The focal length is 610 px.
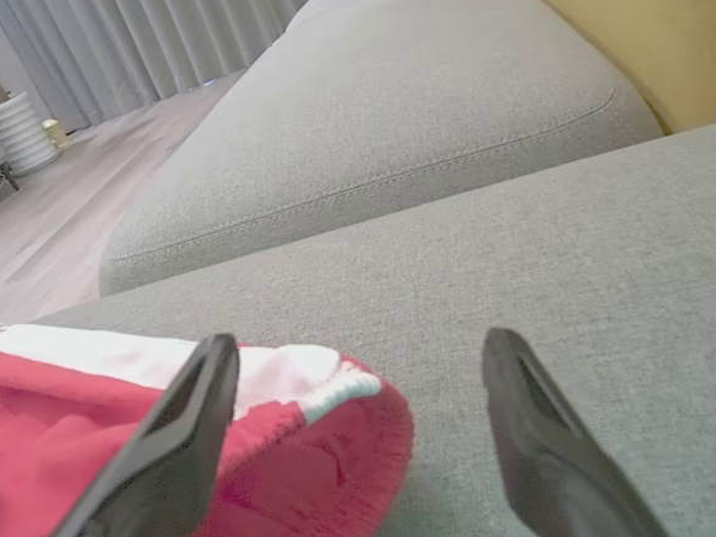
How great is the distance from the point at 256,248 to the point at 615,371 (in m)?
0.413

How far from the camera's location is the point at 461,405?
0.189 meters

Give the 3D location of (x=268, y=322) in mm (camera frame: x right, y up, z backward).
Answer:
(-42, -25, -279)

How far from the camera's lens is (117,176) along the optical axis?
2459 millimetres

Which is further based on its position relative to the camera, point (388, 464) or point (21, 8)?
point (21, 8)

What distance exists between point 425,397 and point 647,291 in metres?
0.084

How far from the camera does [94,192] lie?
2337 millimetres

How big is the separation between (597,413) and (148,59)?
396.2 cm

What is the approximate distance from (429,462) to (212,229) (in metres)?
0.429

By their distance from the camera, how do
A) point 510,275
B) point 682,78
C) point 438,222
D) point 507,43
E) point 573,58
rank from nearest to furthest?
point 510,275, point 438,222, point 682,78, point 573,58, point 507,43

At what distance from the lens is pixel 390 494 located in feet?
0.503

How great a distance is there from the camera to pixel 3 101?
10.402ft

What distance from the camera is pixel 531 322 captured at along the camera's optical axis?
0.698 feet

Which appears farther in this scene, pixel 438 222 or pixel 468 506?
pixel 438 222

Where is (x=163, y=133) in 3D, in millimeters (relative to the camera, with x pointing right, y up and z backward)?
(-903, 623, -2842)

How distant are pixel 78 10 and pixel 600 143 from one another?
12.605 feet

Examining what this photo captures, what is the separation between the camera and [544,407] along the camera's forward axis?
0.087 metres

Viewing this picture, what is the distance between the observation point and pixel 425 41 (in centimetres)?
73.8

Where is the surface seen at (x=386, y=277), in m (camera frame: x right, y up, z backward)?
(0.013, -0.005, -0.279)

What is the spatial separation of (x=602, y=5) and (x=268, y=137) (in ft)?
1.237

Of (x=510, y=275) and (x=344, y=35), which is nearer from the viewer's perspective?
(x=510, y=275)

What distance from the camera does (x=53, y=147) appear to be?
331.3 centimetres

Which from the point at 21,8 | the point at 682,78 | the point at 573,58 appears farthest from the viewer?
the point at 21,8
